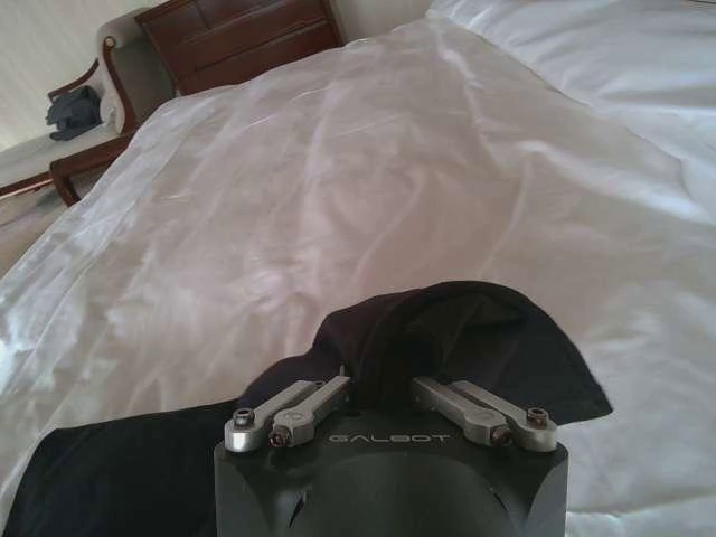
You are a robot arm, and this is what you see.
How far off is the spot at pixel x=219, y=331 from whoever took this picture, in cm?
53.5
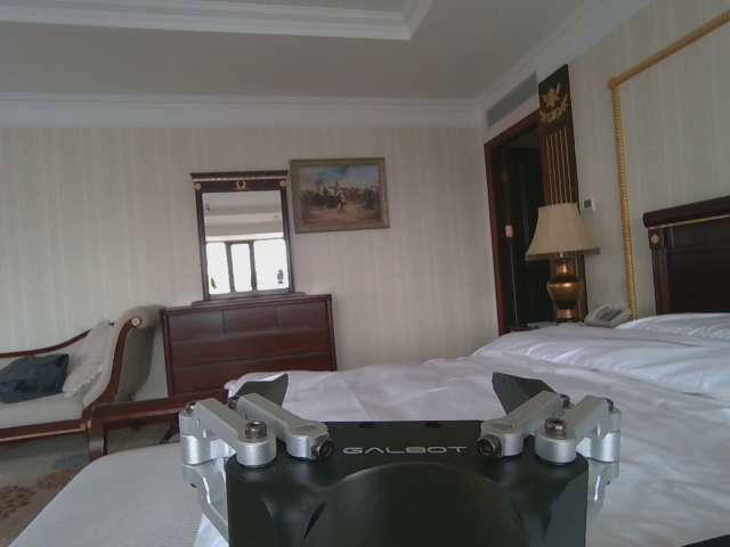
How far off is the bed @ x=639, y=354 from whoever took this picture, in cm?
129.5
